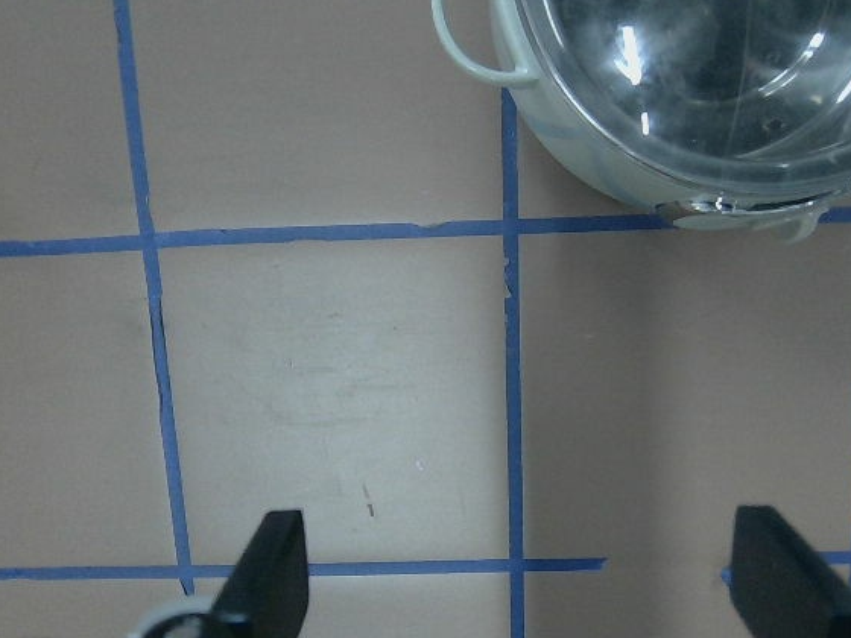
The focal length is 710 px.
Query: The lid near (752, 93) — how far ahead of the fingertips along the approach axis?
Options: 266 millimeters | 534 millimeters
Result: 266 millimeters
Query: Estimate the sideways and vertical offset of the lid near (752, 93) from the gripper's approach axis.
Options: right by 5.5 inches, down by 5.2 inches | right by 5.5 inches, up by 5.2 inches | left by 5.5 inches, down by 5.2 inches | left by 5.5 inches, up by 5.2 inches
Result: right by 5.5 inches, up by 5.2 inches
